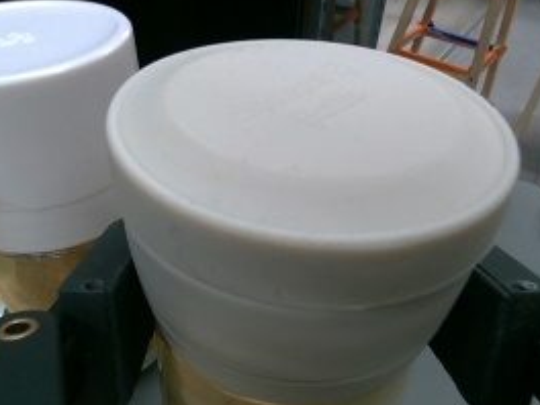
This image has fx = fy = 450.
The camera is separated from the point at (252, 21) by 132.2 centimeters.
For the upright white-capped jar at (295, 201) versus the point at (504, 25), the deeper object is the point at (504, 25).
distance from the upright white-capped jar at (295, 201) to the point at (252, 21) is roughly 137.6 centimeters
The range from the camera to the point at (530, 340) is 7.4 centimeters.
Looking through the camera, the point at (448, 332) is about 8.6 centimeters away.
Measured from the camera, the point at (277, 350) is 6.2 centimeters away.
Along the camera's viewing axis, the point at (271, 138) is 6.4 centimeters out.
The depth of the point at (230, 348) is 6.5 centimeters.
